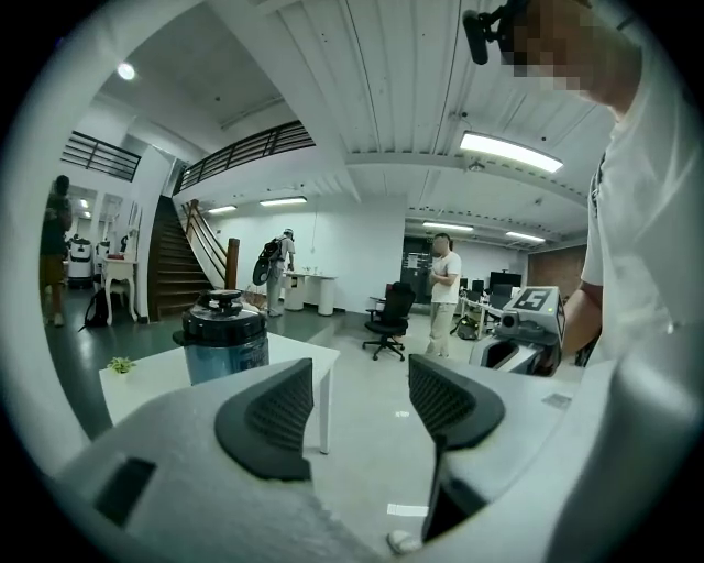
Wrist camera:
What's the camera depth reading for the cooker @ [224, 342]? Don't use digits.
One foot
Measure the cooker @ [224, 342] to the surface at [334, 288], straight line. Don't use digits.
Nine feet
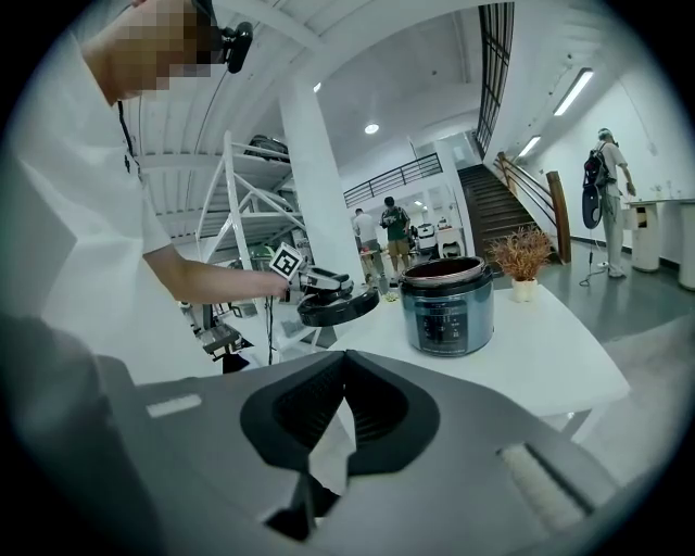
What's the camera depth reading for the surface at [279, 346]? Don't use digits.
Three feet
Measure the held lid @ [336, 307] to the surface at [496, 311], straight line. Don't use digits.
Two feet
